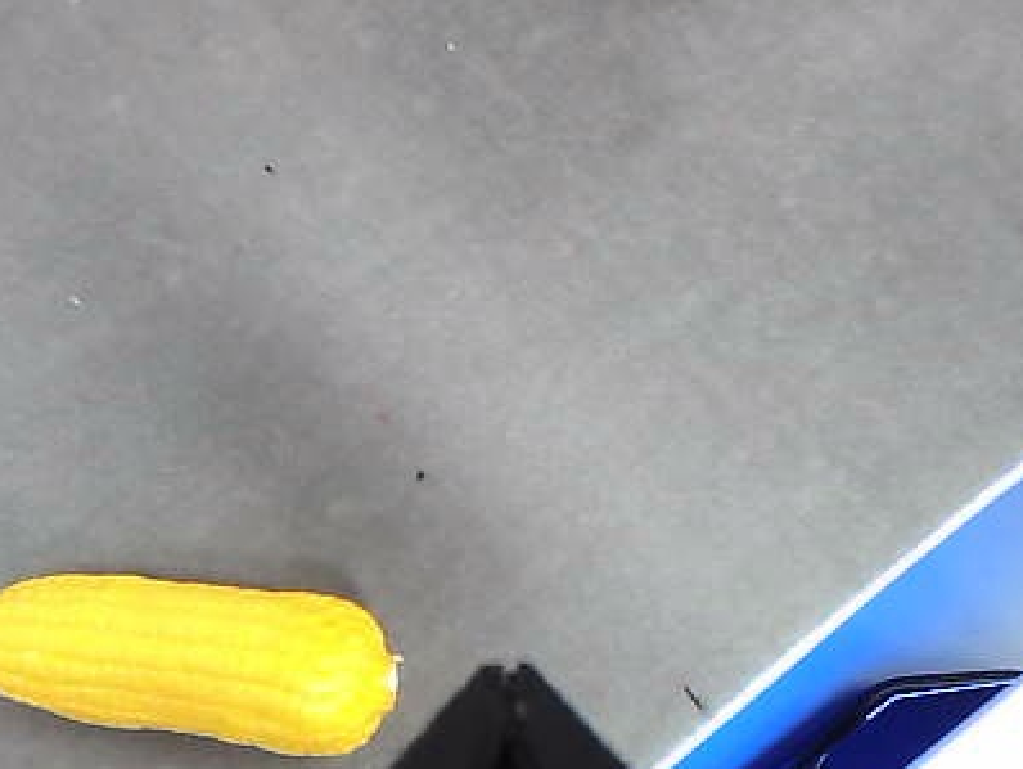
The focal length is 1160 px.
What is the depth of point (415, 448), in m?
0.399
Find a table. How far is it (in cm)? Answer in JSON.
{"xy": [309, 235], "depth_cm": 42.8}
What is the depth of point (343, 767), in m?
0.364
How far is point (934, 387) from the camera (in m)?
0.400
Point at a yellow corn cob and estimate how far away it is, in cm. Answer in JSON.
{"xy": [173, 662], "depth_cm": 33.4}
